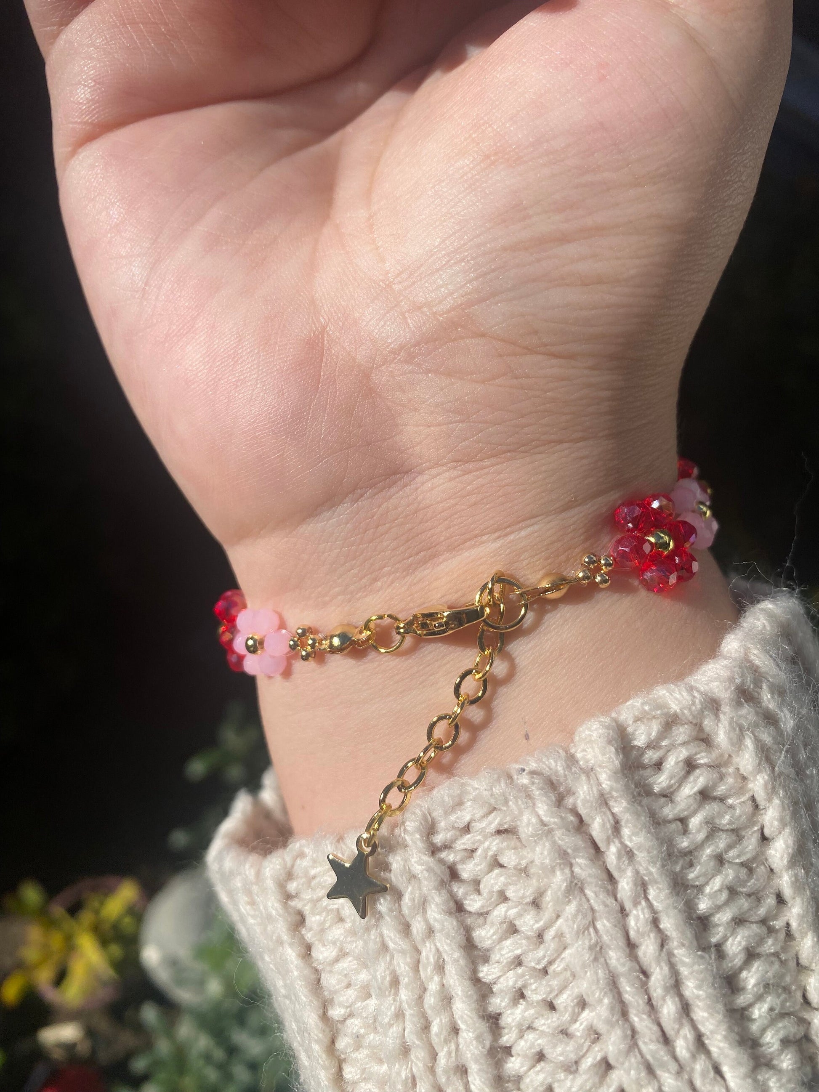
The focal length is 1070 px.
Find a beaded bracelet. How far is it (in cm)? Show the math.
Position in the image: (494, 616)
Edge pixels: (249, 673), (708, 502)
Size in pixels = √((708 - 249)² + (673 - 502)²) = 490 px
Real size ≈ 5.9 cm
Depth = focal length · real size / size in pixels = 1070 · 5.9 / 490 = 12.9 cm
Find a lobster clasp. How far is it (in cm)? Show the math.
Position in the image: (440, 620)
Edge pixels: (395, 629), (485, 612)
Size in pixels = √((485 - 395)² + (629 - 612)²) = 92 px
Real size ≈ 1.1 cm
Depth = focal length · real size / size in pixels = 1070 · 1.1 / 92 = 12.8 cm
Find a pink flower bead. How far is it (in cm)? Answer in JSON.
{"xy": [271, 641], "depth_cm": 13.9}
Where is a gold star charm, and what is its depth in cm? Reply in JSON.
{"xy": [355, 879], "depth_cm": 11.5}
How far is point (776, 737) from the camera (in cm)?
11.9
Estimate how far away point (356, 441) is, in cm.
13.3
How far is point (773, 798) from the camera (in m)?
0.115
